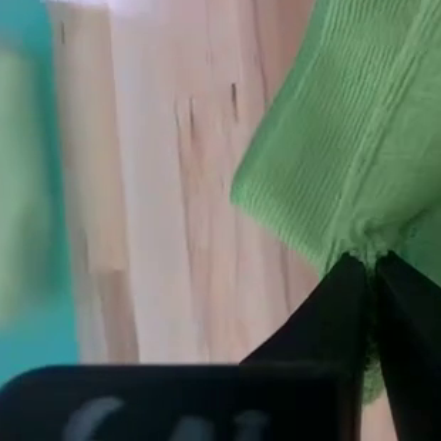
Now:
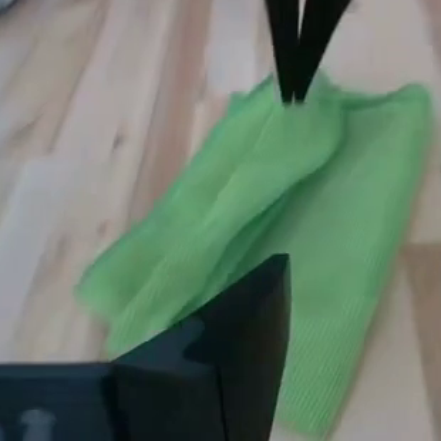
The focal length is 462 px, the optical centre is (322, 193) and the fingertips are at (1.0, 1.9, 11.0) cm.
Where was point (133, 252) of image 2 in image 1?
[293, 129]
